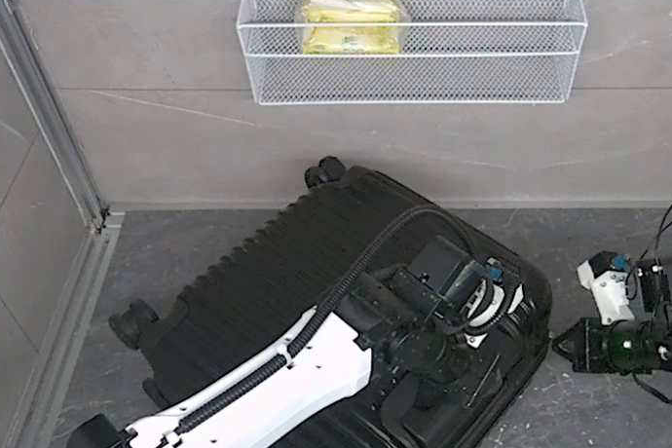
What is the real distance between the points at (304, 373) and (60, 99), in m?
0.816
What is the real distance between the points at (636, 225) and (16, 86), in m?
1.000
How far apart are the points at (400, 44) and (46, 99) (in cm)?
55.8
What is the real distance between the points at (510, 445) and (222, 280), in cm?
43.8
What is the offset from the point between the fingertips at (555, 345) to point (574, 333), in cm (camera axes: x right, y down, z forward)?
1.5, -1.9, -3.9
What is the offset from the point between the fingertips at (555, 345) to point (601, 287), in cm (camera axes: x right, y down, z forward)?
4.1, -7.8, -6.7
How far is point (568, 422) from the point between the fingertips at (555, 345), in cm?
11.6
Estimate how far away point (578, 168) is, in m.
1.211
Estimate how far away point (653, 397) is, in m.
0.828
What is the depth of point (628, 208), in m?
1.235
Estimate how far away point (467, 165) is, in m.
1.221
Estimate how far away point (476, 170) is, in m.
1.226
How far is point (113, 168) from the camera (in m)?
1.210
